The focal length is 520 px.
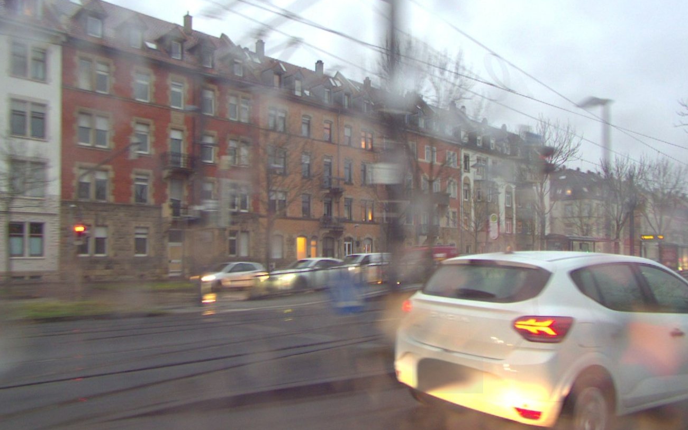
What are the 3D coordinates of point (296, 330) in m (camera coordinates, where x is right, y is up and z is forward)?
(-0.61, -1.43, 6.61)

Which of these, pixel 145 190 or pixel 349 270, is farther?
pixel 145 190

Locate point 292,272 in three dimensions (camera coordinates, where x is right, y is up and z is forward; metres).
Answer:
(-0.68, -0.73, 6.85)

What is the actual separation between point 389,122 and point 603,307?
11.8 ft

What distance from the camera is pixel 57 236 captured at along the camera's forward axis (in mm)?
31586

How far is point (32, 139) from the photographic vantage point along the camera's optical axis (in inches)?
1215

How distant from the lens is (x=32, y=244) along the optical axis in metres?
30.8

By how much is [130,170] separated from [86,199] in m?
3.72

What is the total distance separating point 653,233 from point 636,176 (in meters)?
9.08

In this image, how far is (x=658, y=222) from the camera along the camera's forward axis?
50.6m

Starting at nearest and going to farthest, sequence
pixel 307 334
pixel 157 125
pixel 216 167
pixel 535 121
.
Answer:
pixel 307 334, pixel 535 121, pixel 216 167, pixel 157 125

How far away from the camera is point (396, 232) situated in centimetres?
672

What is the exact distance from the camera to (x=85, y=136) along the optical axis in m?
36.8

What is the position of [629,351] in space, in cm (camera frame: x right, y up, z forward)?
(227, -105, 428)

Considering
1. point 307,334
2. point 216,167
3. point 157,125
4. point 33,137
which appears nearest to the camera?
point 307,334

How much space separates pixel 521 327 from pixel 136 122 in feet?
120

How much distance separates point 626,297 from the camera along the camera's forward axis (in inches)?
178

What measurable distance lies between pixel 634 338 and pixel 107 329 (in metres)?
8.99

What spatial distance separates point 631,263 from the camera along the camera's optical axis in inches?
181

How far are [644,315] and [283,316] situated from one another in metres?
3.95

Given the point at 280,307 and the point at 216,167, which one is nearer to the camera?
the point at 280,307

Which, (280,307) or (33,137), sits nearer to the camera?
(280,307)

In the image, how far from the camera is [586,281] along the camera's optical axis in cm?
418
